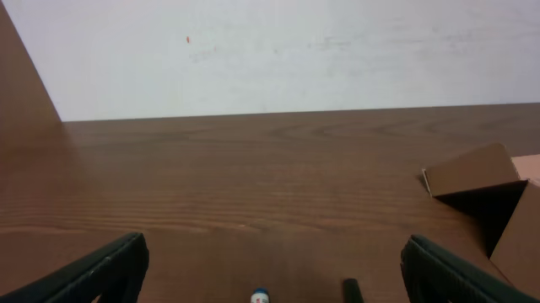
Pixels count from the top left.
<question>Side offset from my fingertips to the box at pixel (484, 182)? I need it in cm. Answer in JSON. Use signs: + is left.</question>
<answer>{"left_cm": -20.8}</answer>
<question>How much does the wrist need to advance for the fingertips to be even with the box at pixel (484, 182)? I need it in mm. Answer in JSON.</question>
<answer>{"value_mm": 155}</answer>
